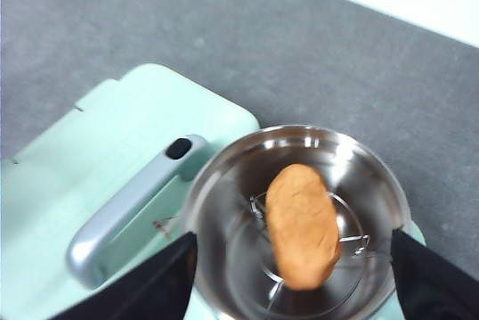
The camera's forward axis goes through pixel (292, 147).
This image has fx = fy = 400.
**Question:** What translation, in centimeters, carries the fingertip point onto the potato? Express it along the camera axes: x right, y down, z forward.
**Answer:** (0.7, 2.3, 14.8)

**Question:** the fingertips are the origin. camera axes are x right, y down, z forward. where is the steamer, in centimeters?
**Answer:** (4.7, -0.9, 17.3)

